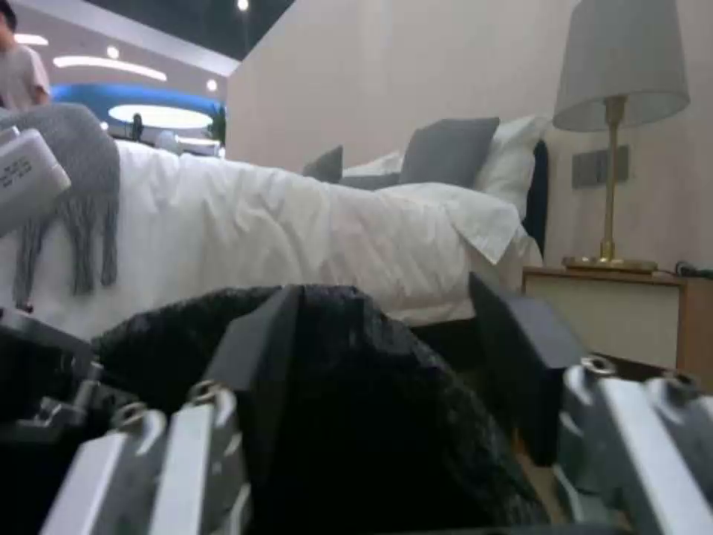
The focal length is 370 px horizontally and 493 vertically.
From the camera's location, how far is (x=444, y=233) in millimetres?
961

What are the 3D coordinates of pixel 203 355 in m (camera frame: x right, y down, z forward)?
(-0.096, 0.043, 0.227)

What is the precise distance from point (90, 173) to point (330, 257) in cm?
40.5

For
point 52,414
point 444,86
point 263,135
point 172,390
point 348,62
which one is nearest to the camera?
point 52,414

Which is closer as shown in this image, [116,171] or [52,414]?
[52,414]

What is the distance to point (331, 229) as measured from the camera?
2.461 feet

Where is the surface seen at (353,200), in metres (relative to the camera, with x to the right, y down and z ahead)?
(-0.005, -0.105, 0.816)

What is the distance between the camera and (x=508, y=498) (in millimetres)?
161

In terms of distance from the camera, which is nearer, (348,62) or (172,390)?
(172,390)

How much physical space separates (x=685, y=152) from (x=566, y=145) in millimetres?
349

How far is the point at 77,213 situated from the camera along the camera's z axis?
48.5 centimetres

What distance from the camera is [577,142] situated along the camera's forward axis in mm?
1324

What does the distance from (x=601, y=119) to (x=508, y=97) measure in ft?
1.62

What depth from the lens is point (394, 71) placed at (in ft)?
6.84

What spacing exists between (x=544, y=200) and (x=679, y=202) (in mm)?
398

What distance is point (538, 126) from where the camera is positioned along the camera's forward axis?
137.0cm

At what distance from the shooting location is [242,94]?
167.10 inches

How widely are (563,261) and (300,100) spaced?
2448 mm

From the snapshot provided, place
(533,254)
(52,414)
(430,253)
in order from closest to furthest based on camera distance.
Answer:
(52,414), (430,253), (533,254)

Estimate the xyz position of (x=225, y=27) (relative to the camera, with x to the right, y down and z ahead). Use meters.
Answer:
(-1.847, -2.492, 5.123)

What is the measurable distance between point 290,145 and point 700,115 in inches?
105.84

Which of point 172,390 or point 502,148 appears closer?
point 172,390

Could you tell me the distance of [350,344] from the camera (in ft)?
0.74
